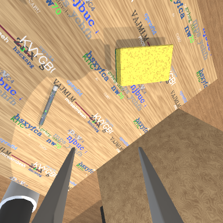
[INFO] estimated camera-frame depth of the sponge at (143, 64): 9.7 inches
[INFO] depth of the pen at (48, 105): 10.3 inches
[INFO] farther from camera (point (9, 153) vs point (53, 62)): Point (9, 153)
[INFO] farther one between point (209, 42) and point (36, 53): Point (209, 42)
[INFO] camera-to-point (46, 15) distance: 8.3 inches
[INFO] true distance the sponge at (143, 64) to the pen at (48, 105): 8.1 inches
